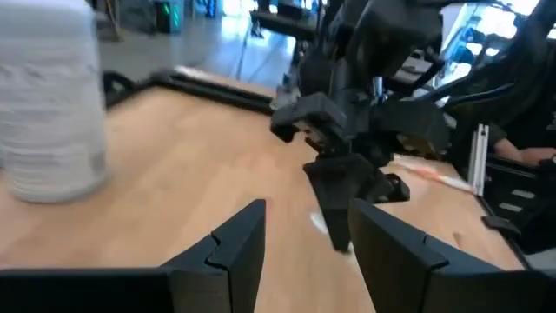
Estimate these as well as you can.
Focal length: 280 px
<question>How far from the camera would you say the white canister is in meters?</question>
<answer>It's about 0.283 m away.</answer>
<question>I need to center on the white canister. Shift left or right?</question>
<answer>Looks like left.</answer>
